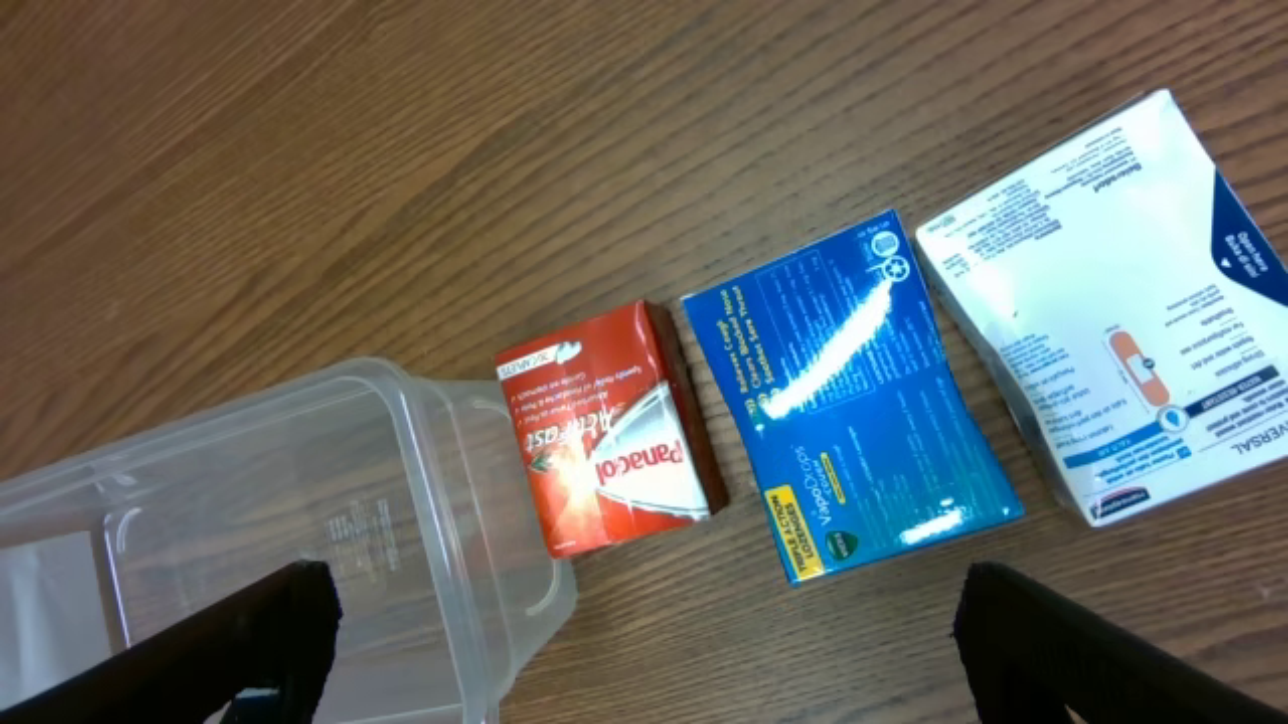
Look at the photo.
How broad is the blue box, in cm? Round it. Say it as you would aloud. Seven centimetres.
The blue box @ x=882, y=483 is how far from the container @ x=351, y=471, in cm? Round it. Say it as you would aloud. Twenty-five centimetres.
how long the blue box in real life
In cm, please. Round it. Say it as you would aloud. Eleven centimetres.
Tell which is farther away: the blue box or the container @ x=351, y=471. The container.
